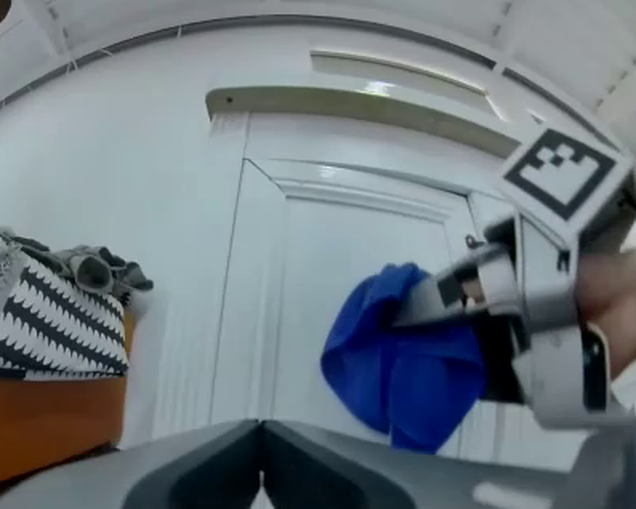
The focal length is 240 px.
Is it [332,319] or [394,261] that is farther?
[394,261]

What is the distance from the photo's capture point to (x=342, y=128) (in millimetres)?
318

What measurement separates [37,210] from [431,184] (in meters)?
0.919

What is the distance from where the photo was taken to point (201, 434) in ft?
0.221

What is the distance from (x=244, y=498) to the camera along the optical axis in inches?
2.65

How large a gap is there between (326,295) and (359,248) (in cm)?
6.1

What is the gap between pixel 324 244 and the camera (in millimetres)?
245

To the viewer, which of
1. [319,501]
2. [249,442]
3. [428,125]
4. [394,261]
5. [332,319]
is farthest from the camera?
[428,125]

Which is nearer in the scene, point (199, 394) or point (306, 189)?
point (199, 394)

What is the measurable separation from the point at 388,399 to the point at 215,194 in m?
0.250

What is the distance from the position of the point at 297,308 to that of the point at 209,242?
0.346ft

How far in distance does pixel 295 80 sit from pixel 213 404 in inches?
14.91

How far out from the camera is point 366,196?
0.278 meters

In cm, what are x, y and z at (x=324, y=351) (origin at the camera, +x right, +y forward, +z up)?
(0.8, 19.5, -8.1)

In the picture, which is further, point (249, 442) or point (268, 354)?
point (268, 354)

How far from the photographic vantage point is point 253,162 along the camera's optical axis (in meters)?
0.268

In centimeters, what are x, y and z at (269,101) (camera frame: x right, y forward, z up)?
(-5.3, 29.9, 20.3)

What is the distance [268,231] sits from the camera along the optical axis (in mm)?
235

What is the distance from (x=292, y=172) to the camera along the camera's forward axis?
272mm

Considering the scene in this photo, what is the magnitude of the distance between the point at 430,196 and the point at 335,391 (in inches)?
9.76

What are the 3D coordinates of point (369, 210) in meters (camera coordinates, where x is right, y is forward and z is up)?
(0.056, 0.274, 0.048)

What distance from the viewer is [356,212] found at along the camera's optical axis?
269 mm

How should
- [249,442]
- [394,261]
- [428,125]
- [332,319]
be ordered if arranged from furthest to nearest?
[428,125] → [394,261] → [332,319] → [249,442]
